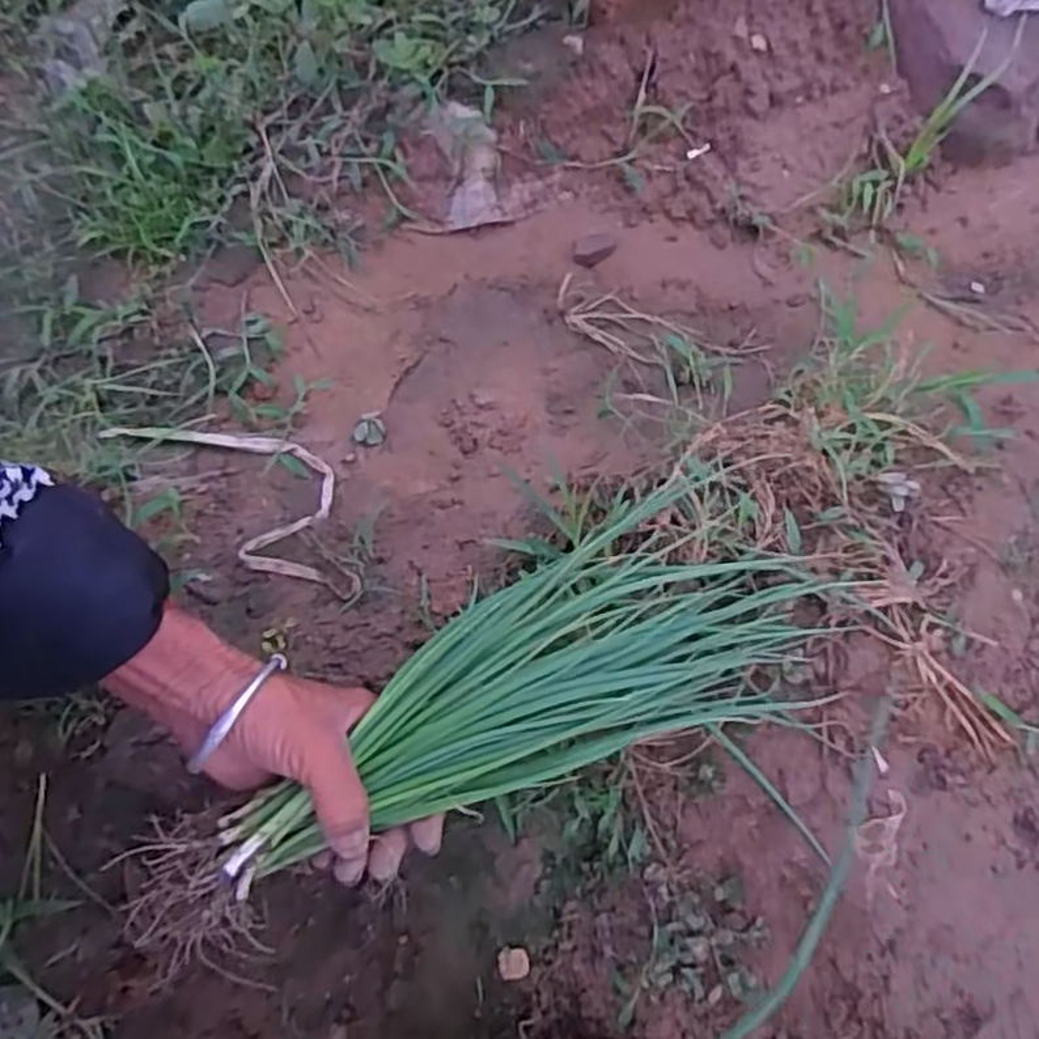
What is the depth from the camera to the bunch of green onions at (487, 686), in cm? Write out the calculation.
Opposite edges: (133, 922), (845, 586)
Real span across the view ≈ 41.6 cm
Apparent span = sqrt((845 - 133)^2 + (922 - 586)^2) = 787 px
Focal length ≈ 850 px
Distance from the camera = focal length * real span / apparent span = 850 * 41.6 / 787 = 44.9 cm
